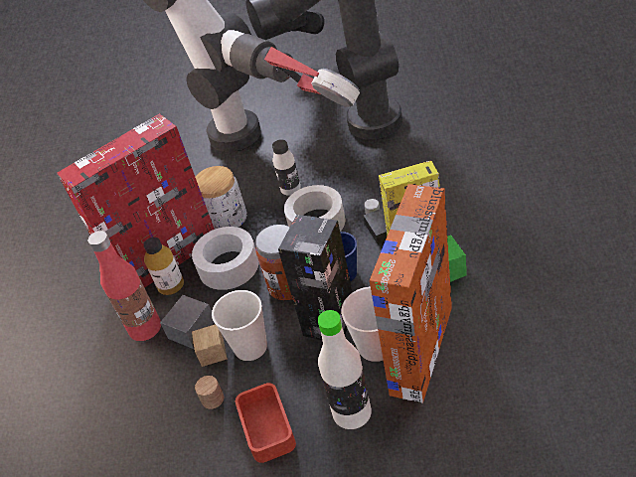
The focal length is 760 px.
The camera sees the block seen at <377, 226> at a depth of 1.4 meters.
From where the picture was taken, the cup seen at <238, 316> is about 1.3 meters away.
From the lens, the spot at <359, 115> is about 1.6 meters away.
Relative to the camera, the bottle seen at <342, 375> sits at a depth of 1.0 meters.
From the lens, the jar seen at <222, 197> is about 1.4 meters away.
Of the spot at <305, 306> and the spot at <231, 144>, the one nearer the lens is the spot at <305, 306>.
